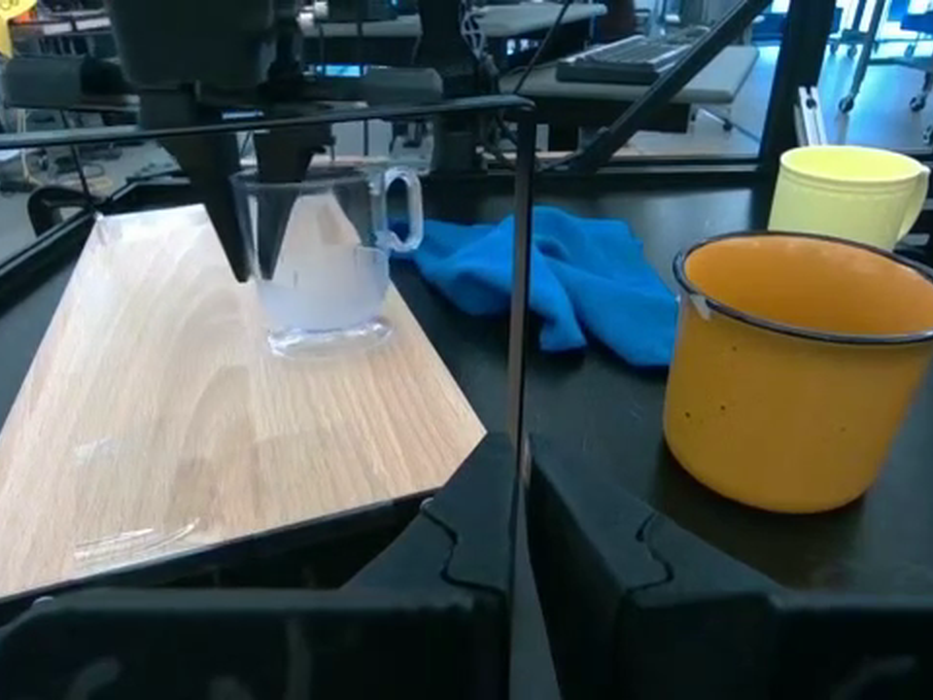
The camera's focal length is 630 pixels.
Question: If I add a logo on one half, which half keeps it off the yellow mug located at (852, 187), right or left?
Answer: left

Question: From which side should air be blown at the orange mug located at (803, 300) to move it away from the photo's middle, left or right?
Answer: left

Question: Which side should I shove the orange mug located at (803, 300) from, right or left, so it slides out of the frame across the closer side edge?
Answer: left

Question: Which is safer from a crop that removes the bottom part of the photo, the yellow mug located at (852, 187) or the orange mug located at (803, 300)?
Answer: the yellow mug

